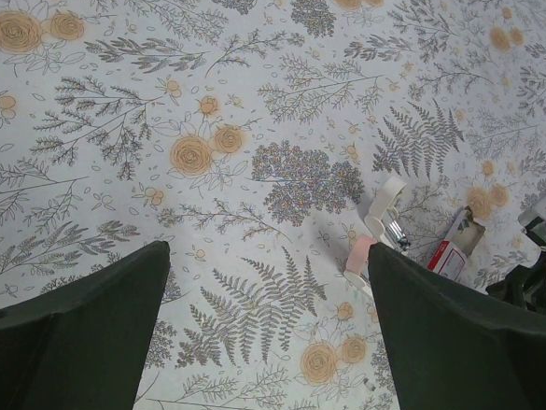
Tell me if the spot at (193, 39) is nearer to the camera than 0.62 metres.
yes
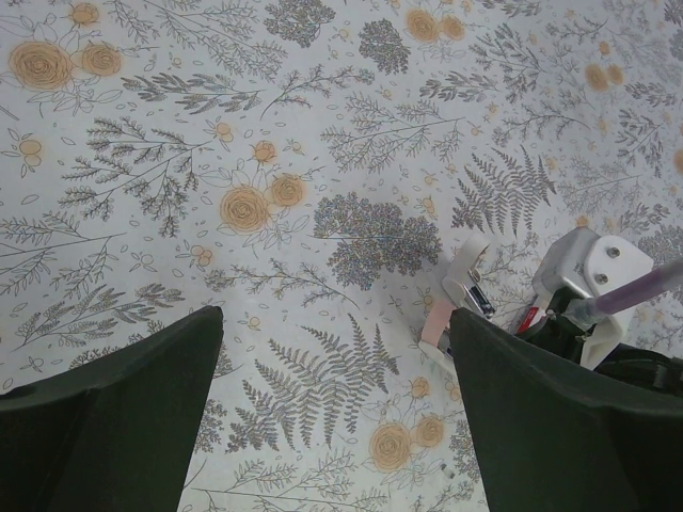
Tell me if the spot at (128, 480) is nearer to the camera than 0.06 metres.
no
